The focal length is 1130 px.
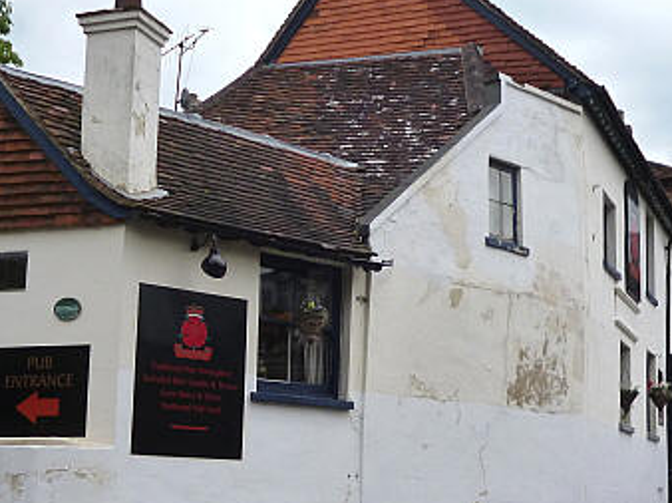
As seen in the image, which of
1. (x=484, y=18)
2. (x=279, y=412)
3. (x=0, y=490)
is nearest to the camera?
(x=0, y=490)

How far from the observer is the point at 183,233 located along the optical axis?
11.9 meters

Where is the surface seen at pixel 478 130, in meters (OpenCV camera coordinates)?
(1.92, -1.64, 15.49)

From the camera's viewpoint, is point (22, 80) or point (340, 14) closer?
point (22, 80)

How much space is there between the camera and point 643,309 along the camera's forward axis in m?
22.0

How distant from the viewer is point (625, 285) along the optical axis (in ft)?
65.5

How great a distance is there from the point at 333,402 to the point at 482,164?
4.39 metres

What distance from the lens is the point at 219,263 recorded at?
11493 mm

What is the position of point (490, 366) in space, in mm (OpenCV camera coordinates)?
(2023, 1519, 14924)

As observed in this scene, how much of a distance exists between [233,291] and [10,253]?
2394 mm

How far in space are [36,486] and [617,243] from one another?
12157 mm

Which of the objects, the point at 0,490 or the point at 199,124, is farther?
the point at 199,124

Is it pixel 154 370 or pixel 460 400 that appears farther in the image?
pixel 460 400

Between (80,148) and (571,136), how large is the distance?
825 centimetres

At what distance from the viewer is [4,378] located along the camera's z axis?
11.5 m

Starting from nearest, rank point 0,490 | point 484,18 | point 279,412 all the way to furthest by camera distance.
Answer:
point 0,490, point 279,412, point 484,18

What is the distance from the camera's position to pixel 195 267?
1201cm

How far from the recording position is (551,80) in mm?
18511

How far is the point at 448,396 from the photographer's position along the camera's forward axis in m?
14.3

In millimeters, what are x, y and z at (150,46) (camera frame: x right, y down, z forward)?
(-1999, -2197, 12204)

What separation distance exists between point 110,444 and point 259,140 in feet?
17.0

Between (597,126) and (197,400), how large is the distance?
9594 millimetres

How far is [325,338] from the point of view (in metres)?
13.2
